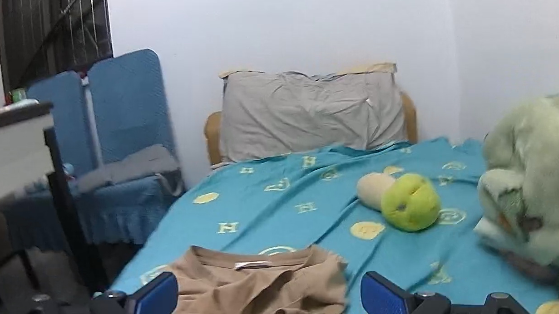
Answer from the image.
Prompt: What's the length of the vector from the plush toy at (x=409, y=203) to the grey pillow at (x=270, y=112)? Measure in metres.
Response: 0.713

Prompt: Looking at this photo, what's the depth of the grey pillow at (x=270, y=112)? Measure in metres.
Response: 1.192

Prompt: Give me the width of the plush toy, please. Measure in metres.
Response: 0.101

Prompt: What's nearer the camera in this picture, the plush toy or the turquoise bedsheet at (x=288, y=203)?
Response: plush toy

